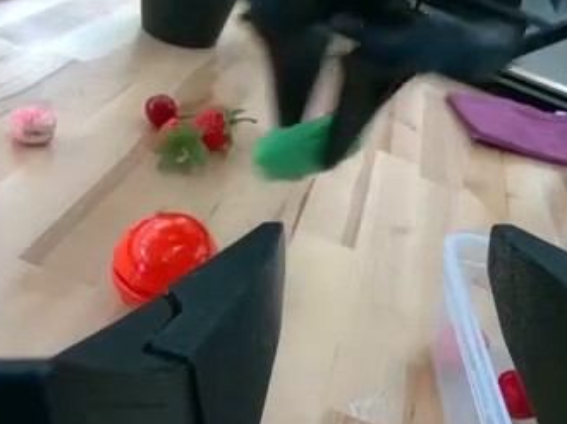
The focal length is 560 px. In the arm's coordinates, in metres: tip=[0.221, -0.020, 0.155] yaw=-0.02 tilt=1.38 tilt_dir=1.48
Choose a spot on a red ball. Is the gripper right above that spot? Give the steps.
Red ball: at (167, 246)
Going straight down, the gripper lands: below the image
Error right in the image ≈ -0.057 m
Error up in the image ≈ 0.134 m
Image right, in the arm's axes = (cos(yaw), sin(yaw)) = (cos(-0.02), sin(-0.02)) = (1.000, -0.020)
Image up, in the arm's axes = (-sin(yaw), cos(yaw)) = (0.020, 1.000)
Move = error right * image right + error up * image up = -0.057 * (1.000, -0.020) + 0.134 * (0.020, 1.000) = (-0.054, 0.135) m
Target = tip + move = (0.221, -0.020) + (-0.054, 0.135) = (0.167, 0.115) m
Length of the move = sqrt((-0.054)^2 + 0.135^2) = 0.145 m
Lined up (within 0.02 m)? 0.145 >= 0.02, so no
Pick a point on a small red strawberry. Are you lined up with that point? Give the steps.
Small red strawberry: at (158, 103)
Going straight down, the gripper lands: below the image
Error right in the image ≈ -0.105 m
Error up in the image ≈ 0.303 m
Image right, in the arm's axes = (cos(yaw), sin(yaw)) = (cos(-0.02), sin(-0.02)) = (1.000, -0.020)
Image up, in the arm's axes = (-sin(yaw), cos(yaw)) = (0.020, 1.000)
Move = error right * image right + error up * image up = -0.105 * (1.000, -0.020) + 0.303 * (0.020, 1.000) = (-0.099, 0.305) m
Target = tip + move = (0.221, -0.020) + (-0.099, 0.305) = (0.122, 0.285) m
Length of the move = sqrt((-0.099)^2 + 0.305^2) = 0.321 m
Lined up (within 0.02 m)? 0.321 >= 0.02, so no
